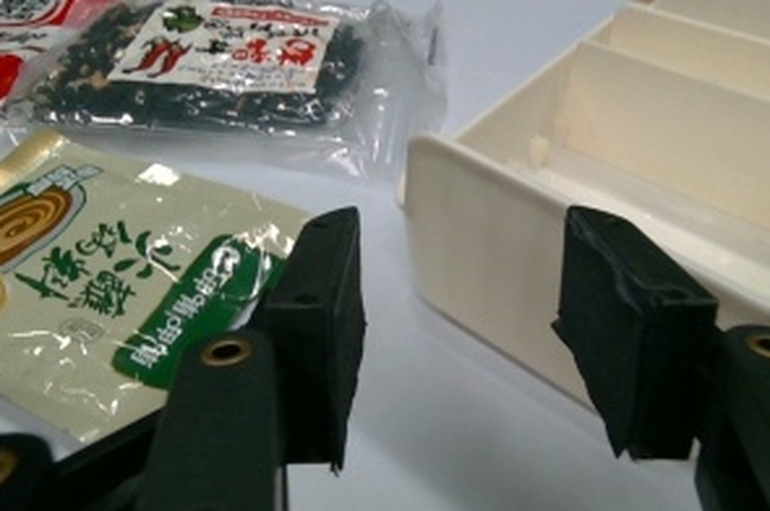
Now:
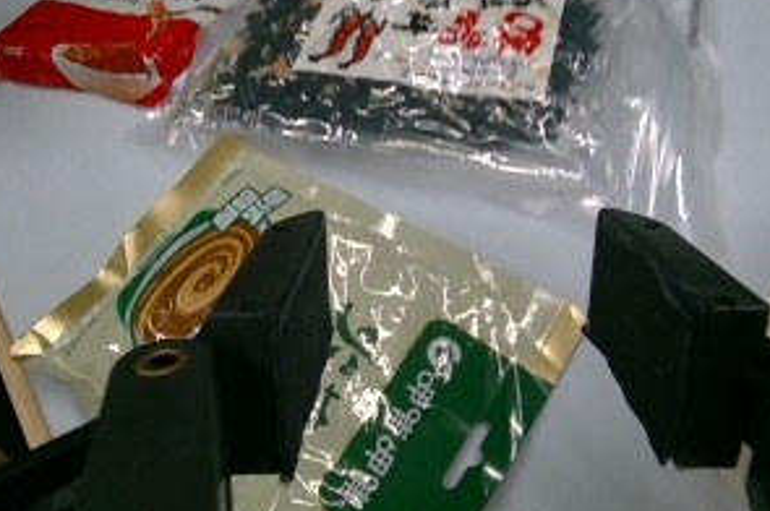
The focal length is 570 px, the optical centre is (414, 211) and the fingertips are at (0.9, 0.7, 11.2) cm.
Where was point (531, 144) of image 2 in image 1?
[301, 120]
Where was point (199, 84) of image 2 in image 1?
[20, 95]
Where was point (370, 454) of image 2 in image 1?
[161, 330]
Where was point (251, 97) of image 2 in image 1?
[69, 101]
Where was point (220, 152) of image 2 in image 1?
[37, 143]
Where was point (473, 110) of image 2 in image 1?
[257, 101]
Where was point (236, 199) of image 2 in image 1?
[50, 174]
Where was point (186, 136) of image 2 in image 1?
[5, 134]
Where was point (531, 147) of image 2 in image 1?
[301, 121]
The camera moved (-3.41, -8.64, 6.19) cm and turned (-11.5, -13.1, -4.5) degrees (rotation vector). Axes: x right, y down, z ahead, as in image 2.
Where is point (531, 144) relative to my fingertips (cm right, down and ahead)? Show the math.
Same point in image 1: (301, 120)
Lens distortion: small
With the camera's turn undone = (301, 120) rotated by (11.5, 13.1, 4.5) degrees = (443, -4)
Parallax in y = -4 − 144 = -148 px
Pixels from centre = -4 − 211 = -215 px
Depth = (focal length × move down − pixels from centre × move ahead) / parallax = (570 × (-8.64) − (-215) × 6.19) / (-148) = (-4924.8 − (-1330.85)) / (-148) = -3593.95 / (-148) = 24.3 cm
Right of the camera = (x − centre x) × depth / focal length = (531 − 414) × 24.3 / 570 = 5.0 cm
Down from the camera = (y − centre y) × depth / focal length = (144 − 211) × 24.3 / 570 = -2.9 cm
Offset = (right, down, depth) − fingertips = (5.0, -2.9, 24.3) − (0.9, 0.7, 11.2) = (4.1, -3.6, 13.1) cm
Between the fingers? no
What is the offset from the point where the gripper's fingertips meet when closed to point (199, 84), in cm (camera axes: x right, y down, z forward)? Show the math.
Same point in image 1: (20, 95)
Lens distortion: small
With the camera's turn undone = (20, 95) rotated by (11.5, 13.1, 4.5) degrees = (185, -34)
Parallax in y = -34 − 84 = -118 px
Pixels from centre = -34 − 211 = -245 px
Depth = (focal length × move down − pixels from centre × move ahead) / parallax = (570 × (-8.64) − (-245) × 6.19) / (-118) = (-4924.8 − (-1516.55)) / (-118) = -3408.25 / (-118) = 28.9 cm
Right of the camera = (x − centre x) × depth / focal length = (199 − 414) × 28.9 / 570 = -10.9 cm
Down from the camera = (y − centre y) × depth / focal length = (84 − 211) × 28.9 / 570 = -6.4 cm
Offset = (right, down, depth) − fingertips = (-10.9, -6.4, 28.9) − (0.9, 0.7, 11.2) = (-11.8, -7.1, 17.7) cm
Between the fingers? no
